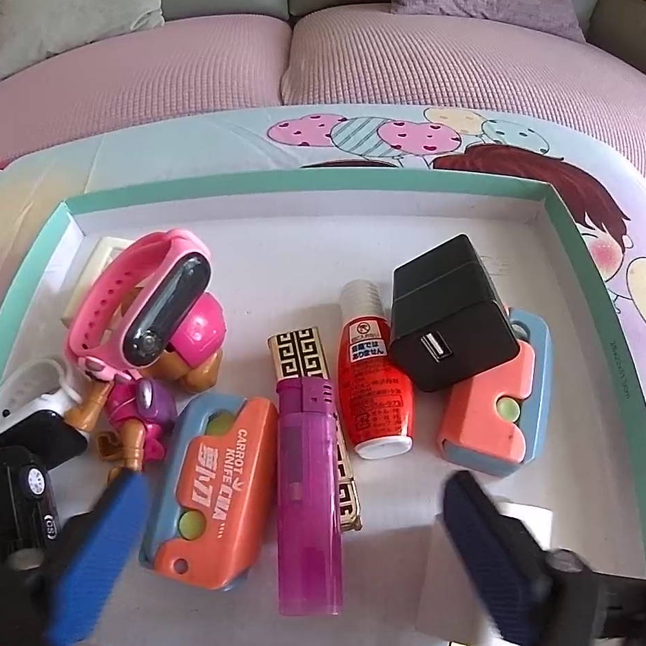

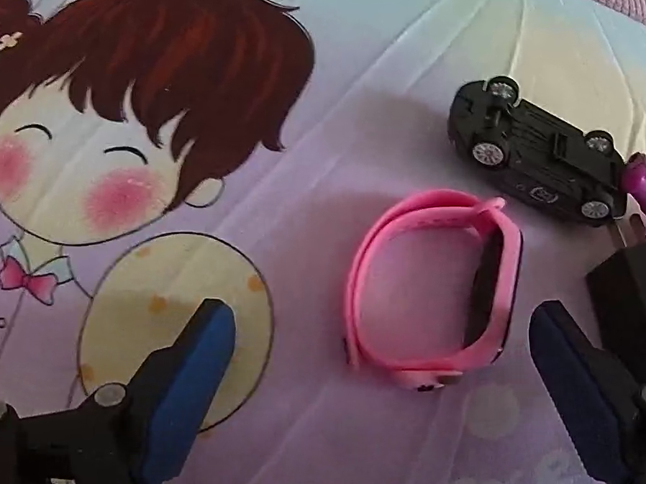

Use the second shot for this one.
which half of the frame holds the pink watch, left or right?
right

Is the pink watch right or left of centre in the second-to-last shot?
left

